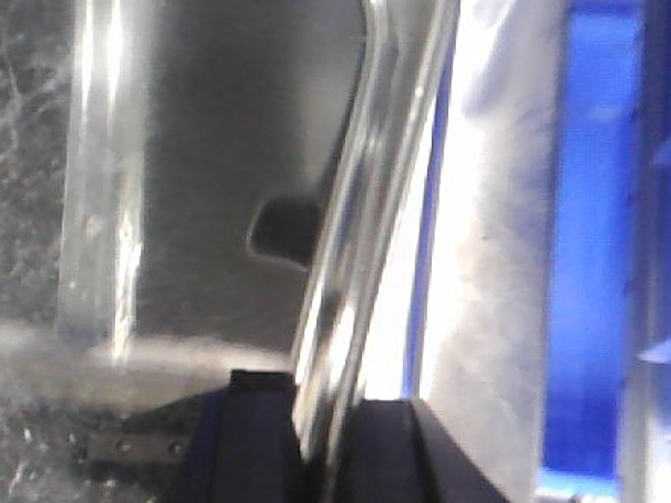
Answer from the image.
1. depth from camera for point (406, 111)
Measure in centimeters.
19.3cm
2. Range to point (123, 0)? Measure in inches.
7.7in
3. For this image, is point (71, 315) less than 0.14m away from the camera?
No
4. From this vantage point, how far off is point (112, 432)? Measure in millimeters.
189mm
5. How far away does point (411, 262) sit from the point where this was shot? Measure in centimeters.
21.7cm
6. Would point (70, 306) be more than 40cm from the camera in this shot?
No
